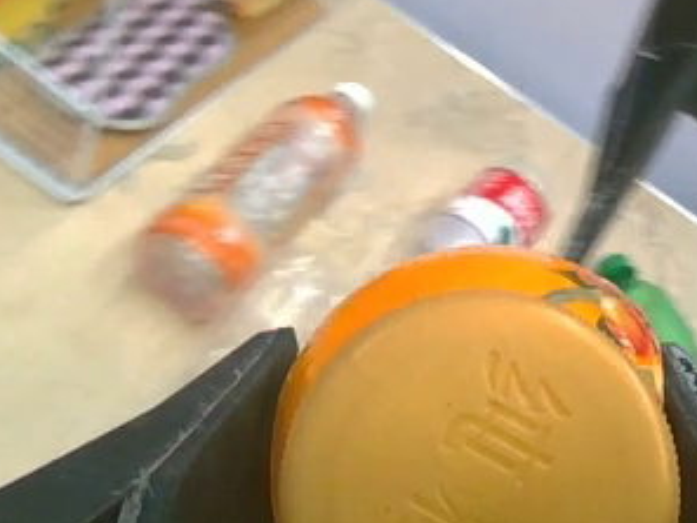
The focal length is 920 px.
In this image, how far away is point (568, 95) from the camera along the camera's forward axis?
34.15 inches

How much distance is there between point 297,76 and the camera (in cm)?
74.1

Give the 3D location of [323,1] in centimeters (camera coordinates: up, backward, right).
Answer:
(22.5, -79.6, -2.0)

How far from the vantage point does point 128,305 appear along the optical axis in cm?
57.4

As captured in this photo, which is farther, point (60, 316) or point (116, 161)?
point (116, 161)

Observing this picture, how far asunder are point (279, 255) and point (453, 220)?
0.119 m

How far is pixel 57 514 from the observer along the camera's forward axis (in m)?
0.085

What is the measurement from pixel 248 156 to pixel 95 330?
13.6 cm

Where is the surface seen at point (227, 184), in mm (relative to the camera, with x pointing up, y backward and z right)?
(47, -571, -70)

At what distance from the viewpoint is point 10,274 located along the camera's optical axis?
1.840ft

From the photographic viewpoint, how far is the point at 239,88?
709mm

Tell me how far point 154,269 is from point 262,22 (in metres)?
0.267

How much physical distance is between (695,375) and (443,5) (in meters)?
0.804

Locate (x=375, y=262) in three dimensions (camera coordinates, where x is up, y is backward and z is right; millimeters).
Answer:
(0, -658, 21)

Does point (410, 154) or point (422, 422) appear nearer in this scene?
point (422, 422)

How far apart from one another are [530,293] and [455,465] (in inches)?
0.85

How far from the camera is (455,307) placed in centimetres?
10.1

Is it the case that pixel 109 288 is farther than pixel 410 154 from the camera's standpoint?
No

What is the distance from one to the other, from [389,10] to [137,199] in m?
0.335

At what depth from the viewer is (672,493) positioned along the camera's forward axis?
0.322 ft

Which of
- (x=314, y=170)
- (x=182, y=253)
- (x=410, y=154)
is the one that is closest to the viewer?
(x=182, y=253)

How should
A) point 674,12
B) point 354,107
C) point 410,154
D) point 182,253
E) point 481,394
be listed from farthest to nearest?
point 410,154 > point 354,107 > point 182,253 > point 674,12 > point 481,394

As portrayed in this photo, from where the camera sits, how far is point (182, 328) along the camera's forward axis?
1.891 feet
